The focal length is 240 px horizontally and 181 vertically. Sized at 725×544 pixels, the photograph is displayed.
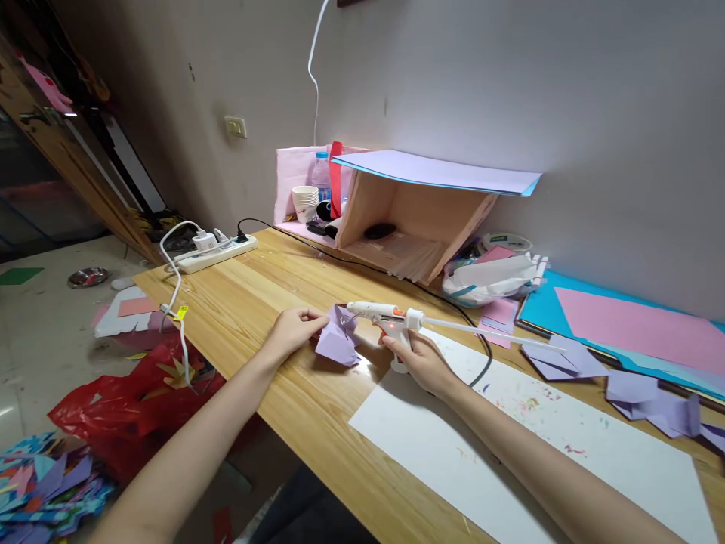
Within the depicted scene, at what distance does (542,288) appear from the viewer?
0.53 meters

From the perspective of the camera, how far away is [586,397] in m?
0.38

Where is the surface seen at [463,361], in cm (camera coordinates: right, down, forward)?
(14.1, 17.2, 38.7)

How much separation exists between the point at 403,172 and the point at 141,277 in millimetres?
555

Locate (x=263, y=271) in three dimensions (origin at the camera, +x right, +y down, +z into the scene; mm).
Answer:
(-215, -2, 484)

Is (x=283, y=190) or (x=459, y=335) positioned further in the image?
(x=283, y=190)

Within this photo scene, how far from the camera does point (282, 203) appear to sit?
0.60 metres

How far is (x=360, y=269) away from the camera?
1.736ft

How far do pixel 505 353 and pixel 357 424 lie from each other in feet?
0.84

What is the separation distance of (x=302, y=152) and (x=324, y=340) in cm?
55.2

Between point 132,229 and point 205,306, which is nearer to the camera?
point 205,306

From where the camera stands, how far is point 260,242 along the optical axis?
1.877 feet

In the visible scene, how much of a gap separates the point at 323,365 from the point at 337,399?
0.176 feet

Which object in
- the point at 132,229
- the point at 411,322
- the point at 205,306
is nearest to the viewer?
the point at 411,322

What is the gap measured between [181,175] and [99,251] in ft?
3.23

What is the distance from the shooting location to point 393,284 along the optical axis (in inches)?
19.95

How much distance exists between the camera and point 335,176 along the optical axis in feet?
1.92

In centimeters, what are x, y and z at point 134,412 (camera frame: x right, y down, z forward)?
(-58.5, 48.5, 52.6)

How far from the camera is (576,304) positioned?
811 mm

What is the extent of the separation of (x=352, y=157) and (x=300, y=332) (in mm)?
402

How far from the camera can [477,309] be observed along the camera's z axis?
0.48 meters

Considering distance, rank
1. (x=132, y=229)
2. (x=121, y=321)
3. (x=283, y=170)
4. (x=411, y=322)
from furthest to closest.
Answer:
1. (x=132, y=229)
2. (x=121, y=321)
3. (x=283, y=170)
4. (x=411, y=322)

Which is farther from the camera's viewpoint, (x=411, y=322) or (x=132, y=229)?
(x=132, y=229)
